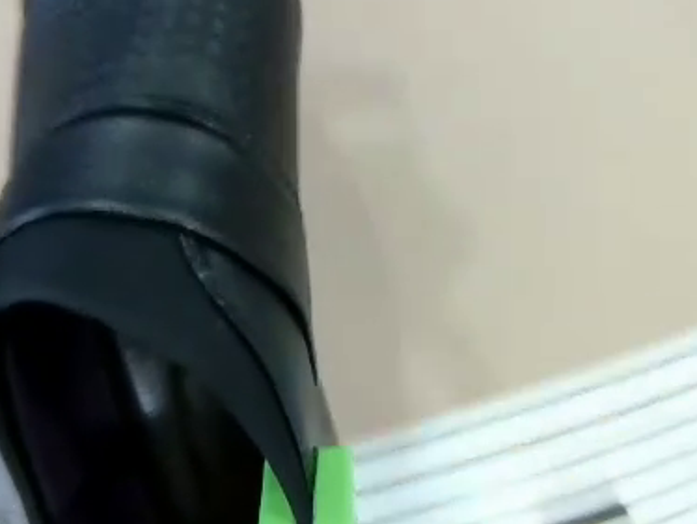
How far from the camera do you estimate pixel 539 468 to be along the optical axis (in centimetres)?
52.6

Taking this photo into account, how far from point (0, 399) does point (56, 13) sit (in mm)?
99

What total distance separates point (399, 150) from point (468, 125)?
0.037m

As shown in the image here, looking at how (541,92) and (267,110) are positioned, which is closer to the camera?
(267,110)

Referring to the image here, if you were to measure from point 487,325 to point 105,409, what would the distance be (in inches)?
9.51

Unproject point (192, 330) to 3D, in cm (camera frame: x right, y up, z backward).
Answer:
(-2.7, -1.2, -11.4)

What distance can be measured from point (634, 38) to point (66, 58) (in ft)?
0.940

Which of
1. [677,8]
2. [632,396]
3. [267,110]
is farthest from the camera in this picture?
[632,396]

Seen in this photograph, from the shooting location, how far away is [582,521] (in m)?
0.535

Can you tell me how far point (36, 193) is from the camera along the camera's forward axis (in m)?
0.120

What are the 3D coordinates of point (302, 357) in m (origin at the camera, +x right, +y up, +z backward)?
(-0.009, -0.019, -0.134)

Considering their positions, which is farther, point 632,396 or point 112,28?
point 632,396

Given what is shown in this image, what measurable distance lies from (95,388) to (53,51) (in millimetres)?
84

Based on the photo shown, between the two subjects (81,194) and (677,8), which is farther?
(677,8)

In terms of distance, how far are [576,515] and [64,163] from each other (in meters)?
0.539

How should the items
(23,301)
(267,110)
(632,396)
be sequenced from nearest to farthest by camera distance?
(23,301)
(267,110)
(632,396)

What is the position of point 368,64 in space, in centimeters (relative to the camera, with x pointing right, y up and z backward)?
(1.0, 9.8, -32.6)

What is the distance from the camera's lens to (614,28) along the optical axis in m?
0.321

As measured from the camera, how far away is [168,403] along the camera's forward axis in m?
0.162

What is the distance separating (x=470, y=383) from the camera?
14.25 inches

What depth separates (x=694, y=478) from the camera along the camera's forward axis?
0.529 meters

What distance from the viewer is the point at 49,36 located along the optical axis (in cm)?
15.6

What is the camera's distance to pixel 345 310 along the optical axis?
35.3 centimetres
